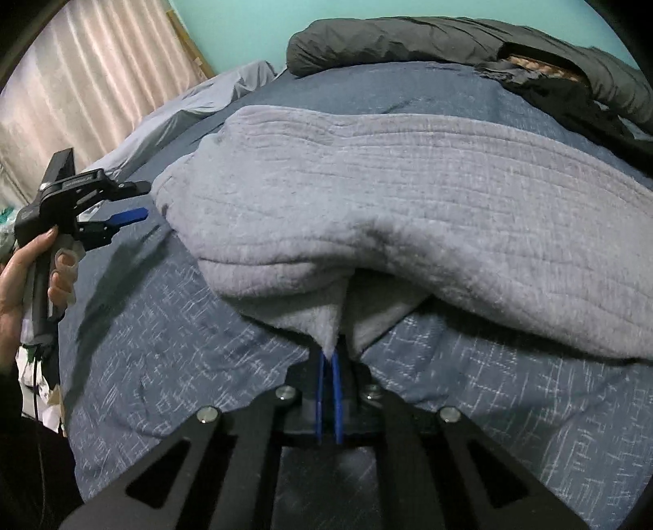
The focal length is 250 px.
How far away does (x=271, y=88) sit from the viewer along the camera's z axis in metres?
0.79

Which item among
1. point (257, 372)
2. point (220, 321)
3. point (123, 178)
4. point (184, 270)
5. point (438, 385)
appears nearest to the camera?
point (438, 385)

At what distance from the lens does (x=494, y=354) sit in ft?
0.33

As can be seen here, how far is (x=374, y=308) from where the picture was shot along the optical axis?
0.13 m

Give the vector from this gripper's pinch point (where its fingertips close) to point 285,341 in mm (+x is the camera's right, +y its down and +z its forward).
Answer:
(-25, -1, 14)

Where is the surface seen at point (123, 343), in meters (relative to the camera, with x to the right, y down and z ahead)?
(-0.193, 0.059, 0.176)

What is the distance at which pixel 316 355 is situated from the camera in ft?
0.36

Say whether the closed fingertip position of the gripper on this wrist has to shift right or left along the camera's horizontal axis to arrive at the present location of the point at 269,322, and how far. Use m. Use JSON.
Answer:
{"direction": "left", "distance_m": 0.033}

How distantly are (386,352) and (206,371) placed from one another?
4.34 inches

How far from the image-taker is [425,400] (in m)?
0.10

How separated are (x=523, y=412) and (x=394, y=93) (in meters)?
0.47

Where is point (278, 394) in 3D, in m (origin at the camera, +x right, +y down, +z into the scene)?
(-0.017, 0.041, 0.084)

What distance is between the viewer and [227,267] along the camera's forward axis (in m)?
0.13

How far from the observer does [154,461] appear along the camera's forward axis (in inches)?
1.76

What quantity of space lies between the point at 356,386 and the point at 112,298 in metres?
0.31

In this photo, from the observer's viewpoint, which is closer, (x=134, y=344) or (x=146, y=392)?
(x=146, y=392)

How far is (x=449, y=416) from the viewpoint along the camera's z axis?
68 mm

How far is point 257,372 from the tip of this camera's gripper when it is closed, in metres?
0.04

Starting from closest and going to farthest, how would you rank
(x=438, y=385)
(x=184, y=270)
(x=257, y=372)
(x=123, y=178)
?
(x=438, y=385) → (x=257, y=372) → (x=184, y=270) → (x=123, y=178)

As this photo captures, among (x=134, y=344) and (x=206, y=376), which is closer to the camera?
(x=206, y=376)

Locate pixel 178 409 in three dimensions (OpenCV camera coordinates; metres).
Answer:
(-0.094, 0.082, 0.125)

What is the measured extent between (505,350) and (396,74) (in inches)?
25.65

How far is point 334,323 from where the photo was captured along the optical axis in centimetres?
11.7

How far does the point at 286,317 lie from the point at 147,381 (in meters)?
0.13

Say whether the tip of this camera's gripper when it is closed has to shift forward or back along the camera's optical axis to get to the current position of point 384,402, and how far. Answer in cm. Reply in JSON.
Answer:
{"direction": "back", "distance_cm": 5.0}

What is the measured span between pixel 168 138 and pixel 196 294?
2.986ft

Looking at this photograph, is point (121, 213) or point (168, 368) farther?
point (121, 213)
